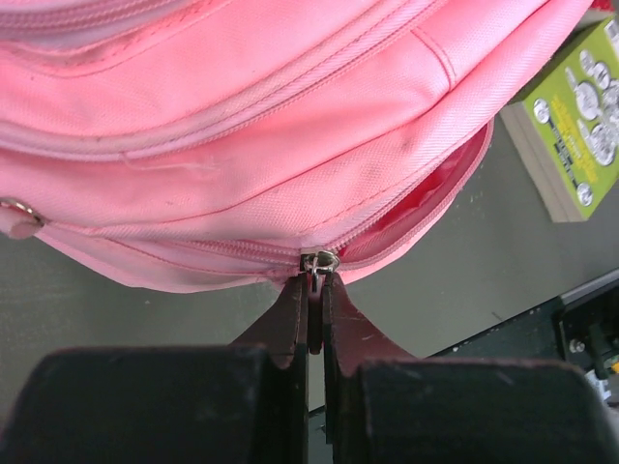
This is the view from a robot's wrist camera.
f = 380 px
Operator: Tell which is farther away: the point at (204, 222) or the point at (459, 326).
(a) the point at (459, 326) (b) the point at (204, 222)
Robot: (a) the point at (459, 326)
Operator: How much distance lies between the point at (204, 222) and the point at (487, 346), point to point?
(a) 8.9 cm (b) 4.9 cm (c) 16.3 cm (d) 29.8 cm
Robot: (d) 29.8 cm
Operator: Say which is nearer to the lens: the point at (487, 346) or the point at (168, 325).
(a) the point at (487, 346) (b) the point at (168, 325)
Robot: (b) the point at (168, 325)
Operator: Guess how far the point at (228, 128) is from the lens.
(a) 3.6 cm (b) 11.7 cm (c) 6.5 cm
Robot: (b) 11.7 cm
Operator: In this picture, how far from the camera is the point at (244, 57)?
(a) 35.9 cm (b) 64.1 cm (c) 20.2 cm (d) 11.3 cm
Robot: (d) 11.3 cm
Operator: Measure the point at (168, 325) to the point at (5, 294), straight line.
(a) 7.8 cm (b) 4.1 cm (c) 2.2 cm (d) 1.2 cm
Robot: (a) 7.8 cm
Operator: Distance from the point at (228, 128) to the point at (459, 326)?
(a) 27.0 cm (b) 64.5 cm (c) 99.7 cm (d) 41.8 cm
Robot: (a) 27.0 cm
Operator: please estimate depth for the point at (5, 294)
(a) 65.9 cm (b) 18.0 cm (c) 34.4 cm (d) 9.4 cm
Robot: (b) 18.0 cm
